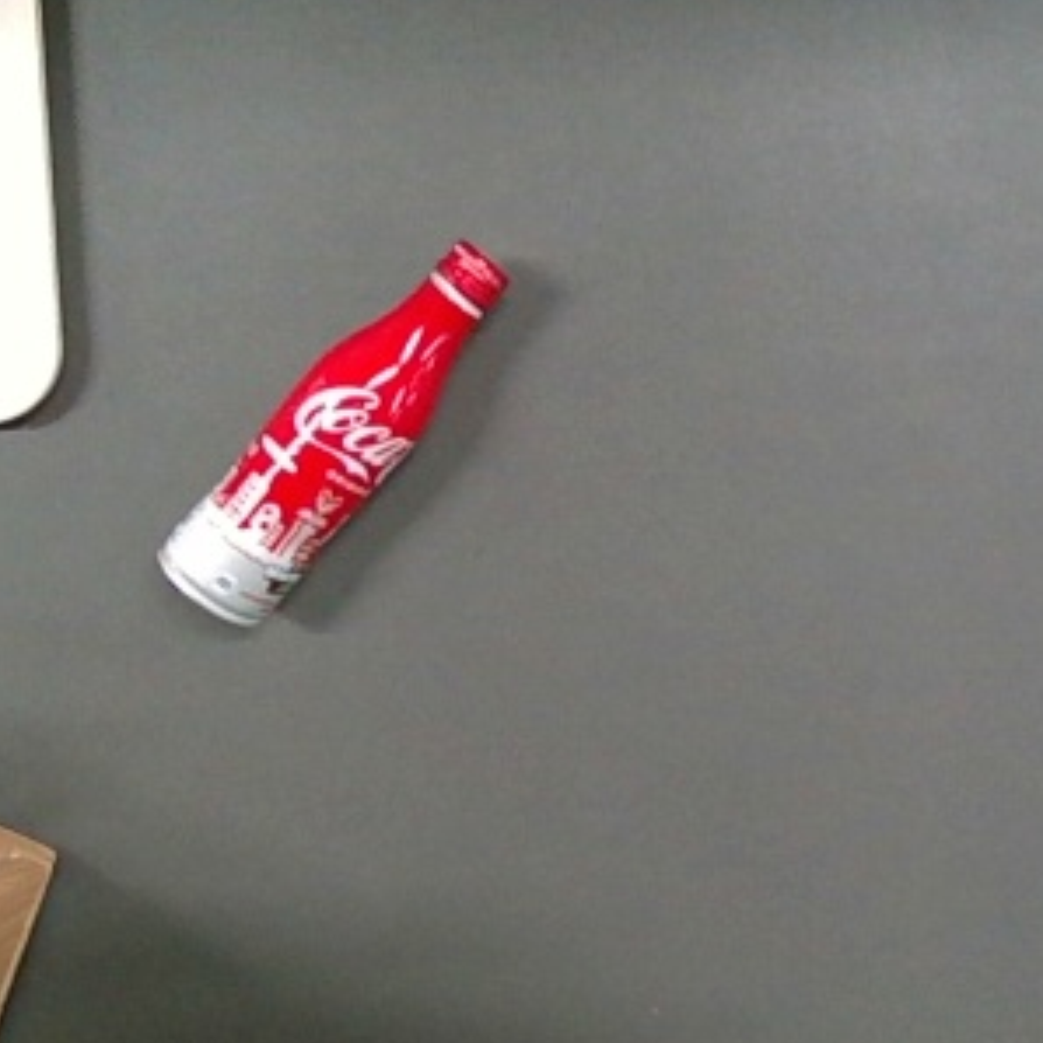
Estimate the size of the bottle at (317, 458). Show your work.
Physical span ≈ 18.5 cm
Opposite edges: (197, 600), (487, 259)
Apparent span = sqrt((487 - 197)^2 + (600 - 259)^2) = 448 px
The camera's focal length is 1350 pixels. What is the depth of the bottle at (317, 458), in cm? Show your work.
Depth = focal length * physical span / apparent span = 1350 * 18.5 / 448 = 55.7 cm
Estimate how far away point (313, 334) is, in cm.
59.1
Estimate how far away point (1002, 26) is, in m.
0.574
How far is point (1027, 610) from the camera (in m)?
0.601
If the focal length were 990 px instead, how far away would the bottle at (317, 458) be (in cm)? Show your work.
Depth = focal length * physical span / apparent span = 990 * 18.5 / 448 = 40.9 cm
